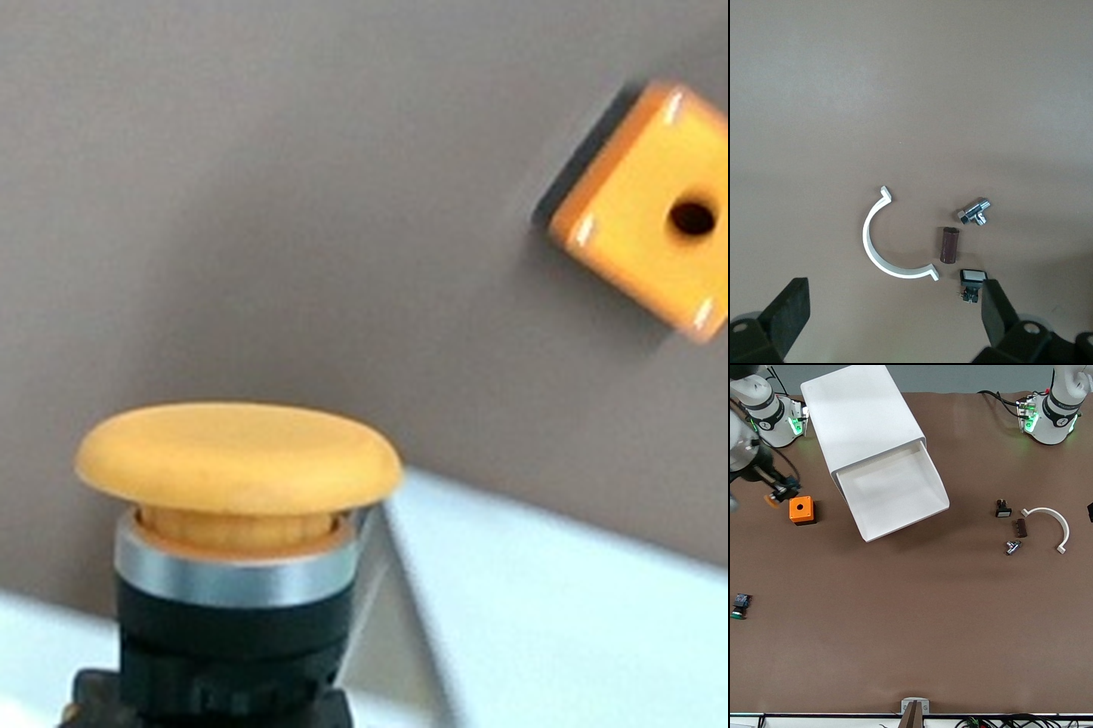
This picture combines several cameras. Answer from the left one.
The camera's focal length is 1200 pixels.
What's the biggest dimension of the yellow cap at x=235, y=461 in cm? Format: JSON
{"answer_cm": 3.7}
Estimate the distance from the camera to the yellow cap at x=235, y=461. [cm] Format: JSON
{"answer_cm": 14.0}
